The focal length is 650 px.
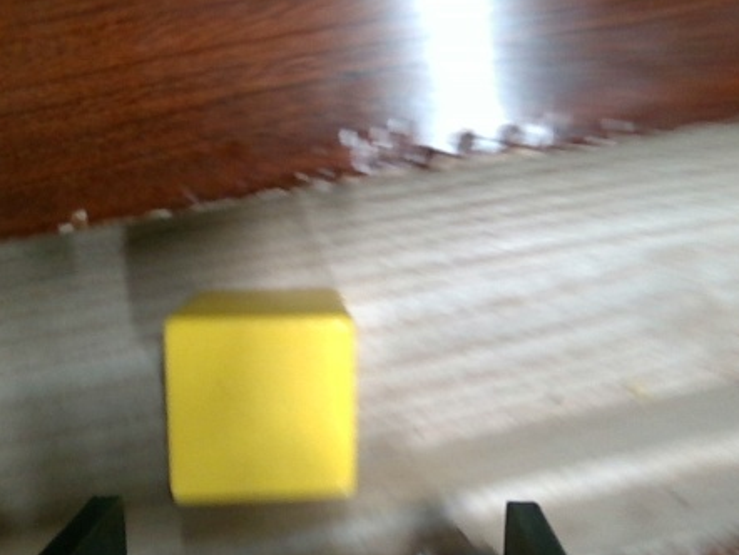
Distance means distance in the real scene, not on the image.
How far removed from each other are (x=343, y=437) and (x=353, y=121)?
0.09 metres

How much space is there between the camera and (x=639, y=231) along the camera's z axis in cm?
22.5

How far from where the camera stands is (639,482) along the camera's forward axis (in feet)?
0.64

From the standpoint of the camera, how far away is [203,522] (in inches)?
7.93

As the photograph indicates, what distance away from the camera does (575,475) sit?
7.67 inches

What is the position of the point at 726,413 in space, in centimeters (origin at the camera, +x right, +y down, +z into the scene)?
(11.9, 4.6, 21.5)

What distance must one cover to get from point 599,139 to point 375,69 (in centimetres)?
4.7

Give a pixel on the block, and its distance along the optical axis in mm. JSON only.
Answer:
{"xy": [263, 395], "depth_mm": 168}

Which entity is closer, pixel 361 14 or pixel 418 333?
pixel 361 14

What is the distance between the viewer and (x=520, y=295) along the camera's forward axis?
0.22 m

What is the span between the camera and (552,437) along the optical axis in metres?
0.22

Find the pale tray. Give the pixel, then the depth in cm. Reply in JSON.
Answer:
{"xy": [577, 295], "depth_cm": 22.5}

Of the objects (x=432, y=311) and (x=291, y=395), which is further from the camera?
(x=432, y=311)

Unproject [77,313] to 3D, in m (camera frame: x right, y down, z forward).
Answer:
(-0.095, 0.012, 0.208)

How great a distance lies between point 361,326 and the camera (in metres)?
0.22

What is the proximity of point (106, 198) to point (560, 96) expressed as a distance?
91 mm

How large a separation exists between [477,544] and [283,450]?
63mm

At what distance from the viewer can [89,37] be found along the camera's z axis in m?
0.12

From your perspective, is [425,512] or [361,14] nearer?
[361,14]
